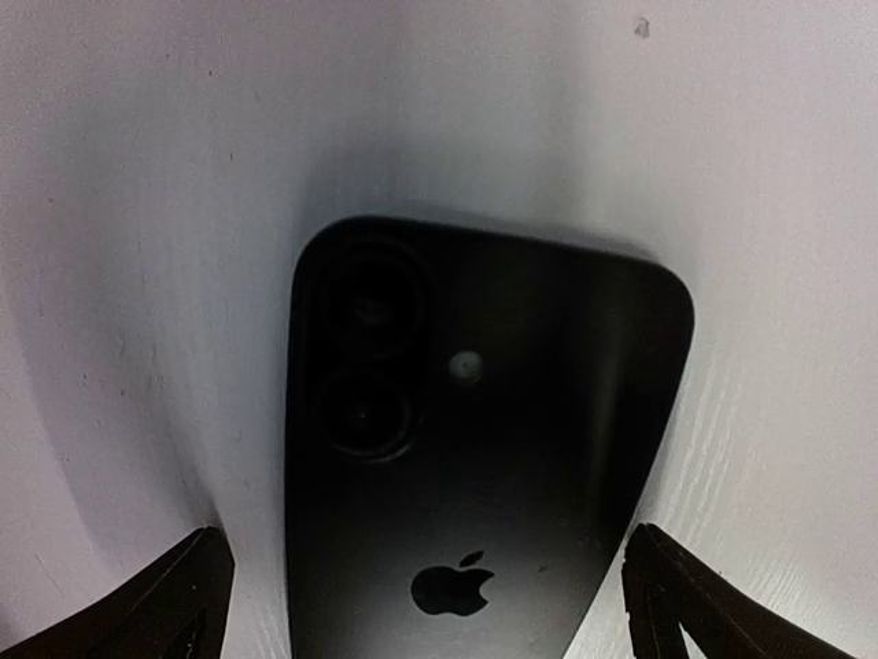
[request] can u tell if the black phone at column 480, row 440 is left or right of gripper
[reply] From what I can see, right.
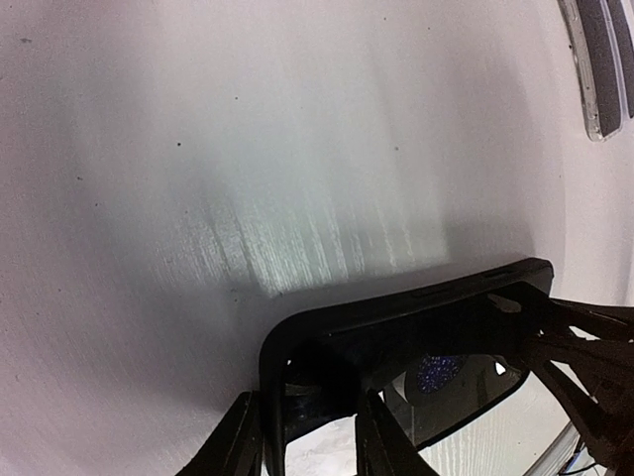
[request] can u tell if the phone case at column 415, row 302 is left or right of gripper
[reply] From what I can see, right.
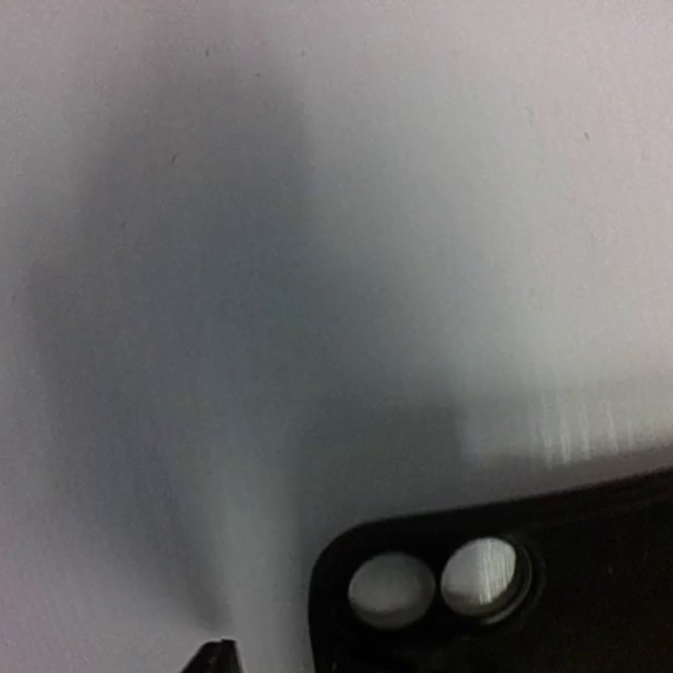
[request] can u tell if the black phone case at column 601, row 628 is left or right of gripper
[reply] From what I can see, right.
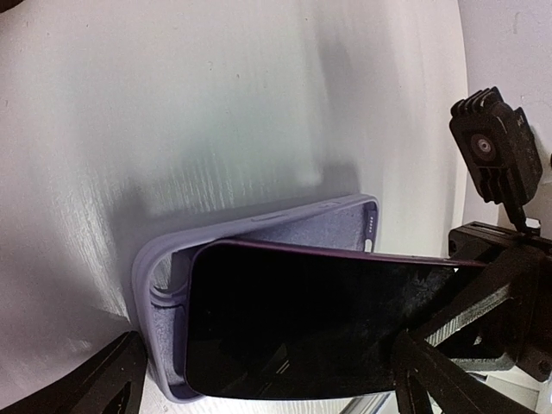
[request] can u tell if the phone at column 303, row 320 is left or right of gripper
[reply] From what I can see, right.
